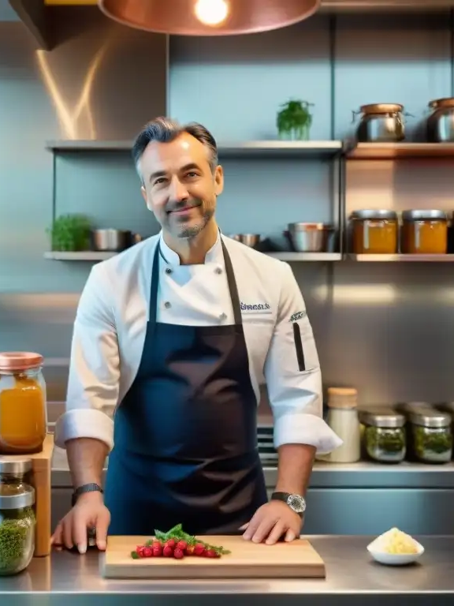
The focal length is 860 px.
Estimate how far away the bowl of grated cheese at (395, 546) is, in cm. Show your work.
Edge pixels: (366, 547), (423, 547)
Physical size ≈ 11.4 cm
Size in the image = 423 − 366 = 57 px
Distance = focal length × physical size / size in the image = 860 × 11.4 / 57 = 172.0 cm
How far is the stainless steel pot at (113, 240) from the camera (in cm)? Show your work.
Edge pixels: (92, 238), (140, 240)
Physical size ≈ 20.8 cm
Size in the image = √((140 − 92)² + (240 − 238)²) = 48 px
Distance = focal length × physical size / size in the image = 860 × 20.8 / 48 = 372.7 cm
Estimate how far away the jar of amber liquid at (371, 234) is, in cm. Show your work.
Edge pixels: (351, 231), (398, 231)
Physical size ≈ 19.8 cm
Size in the image = 398 − 351 = 47 px
Distance = focal length × physical size / size in the image = 860 × 19.8 / 47 = 362.3 cm
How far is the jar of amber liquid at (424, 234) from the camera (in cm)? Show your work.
Edge pixels: (401, 231), (447, 231)
Physical size ≈ 19.8 cm
Size in the image = 447 − 401 = 46 px
Distance = focal length × physical size / size in the image = 860 × 19.8 / 46 = 370.2 cm
